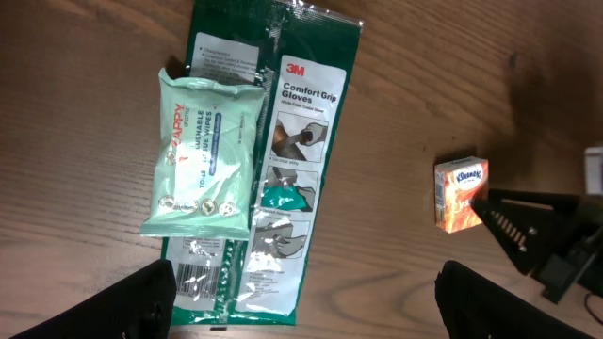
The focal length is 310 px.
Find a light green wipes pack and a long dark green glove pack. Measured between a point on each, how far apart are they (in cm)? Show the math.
Light green wipes pack: pixel (210, 109), depth ≈ 22.4 cm
Long dark green glove pack: pixel (277, 45), depth ≈ 25.0 cm
Gap in the image plane ≈ 7.4 cm
Depth gap = 25.0 − 22.4 = 2.6 cm
Straight-line distance = √(gap in the image plane² + depth gap²) = √(7.4² + 2.6²) = 7.8 cm
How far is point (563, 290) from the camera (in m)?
0.247
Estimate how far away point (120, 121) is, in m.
0.241
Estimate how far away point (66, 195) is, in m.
0.242
